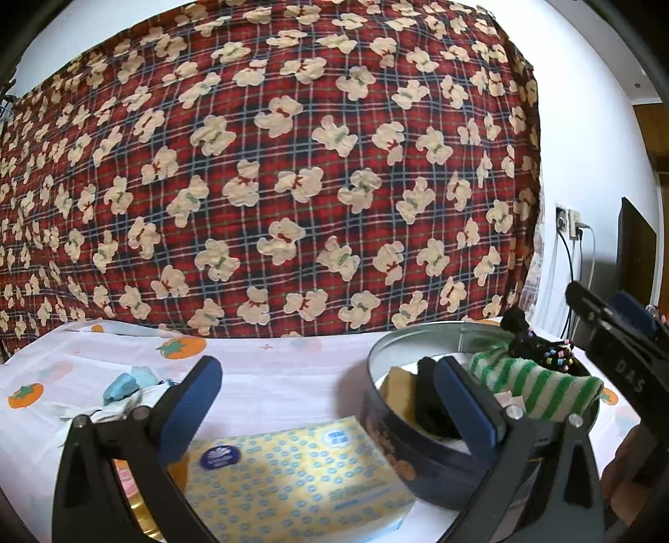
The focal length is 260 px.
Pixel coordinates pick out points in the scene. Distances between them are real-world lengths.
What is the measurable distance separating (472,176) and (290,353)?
0.480 m

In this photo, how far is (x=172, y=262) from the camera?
0.374 m

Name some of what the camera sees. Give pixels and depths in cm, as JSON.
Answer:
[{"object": "yellow dotted tissue pack", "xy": [292, 472], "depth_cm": 12.2}, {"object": "red plaid cloth", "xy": [267, 166], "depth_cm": 36.0}, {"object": "round metal tin", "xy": [418, 455], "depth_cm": 13.7}]

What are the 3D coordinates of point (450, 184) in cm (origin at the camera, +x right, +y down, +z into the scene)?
(23.0, -18.9, 41.2)

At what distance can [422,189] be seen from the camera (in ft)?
1.323

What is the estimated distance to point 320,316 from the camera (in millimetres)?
454

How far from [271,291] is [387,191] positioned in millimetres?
255

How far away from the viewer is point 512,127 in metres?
0.393

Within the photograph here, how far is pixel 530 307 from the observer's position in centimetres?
47.5

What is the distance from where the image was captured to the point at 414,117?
1.185ft

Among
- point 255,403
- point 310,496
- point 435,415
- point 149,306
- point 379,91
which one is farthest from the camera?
point 149,306

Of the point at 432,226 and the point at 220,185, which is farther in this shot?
the point at 432,226

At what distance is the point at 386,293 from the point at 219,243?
0.990ft

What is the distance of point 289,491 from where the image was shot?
107mm

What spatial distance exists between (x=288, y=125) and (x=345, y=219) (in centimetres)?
18.2

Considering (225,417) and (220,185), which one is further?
(220,185)

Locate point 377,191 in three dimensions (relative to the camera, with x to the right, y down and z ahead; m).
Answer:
(0.082, -0.154, 0.391)

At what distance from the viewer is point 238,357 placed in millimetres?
377
